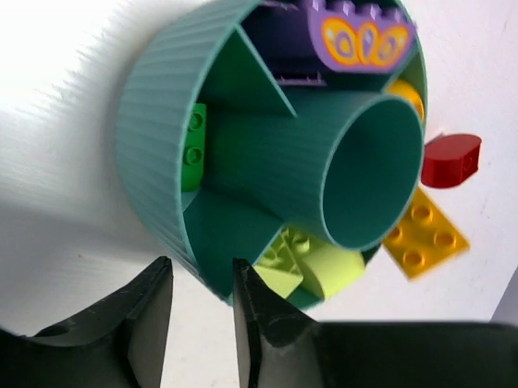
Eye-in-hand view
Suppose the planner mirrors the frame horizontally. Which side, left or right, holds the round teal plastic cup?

Left

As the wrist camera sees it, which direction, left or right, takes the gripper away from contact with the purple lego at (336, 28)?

Left

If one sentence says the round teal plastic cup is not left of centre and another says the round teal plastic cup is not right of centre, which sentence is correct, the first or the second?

The first

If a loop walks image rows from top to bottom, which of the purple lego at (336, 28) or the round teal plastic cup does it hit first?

The purple lego

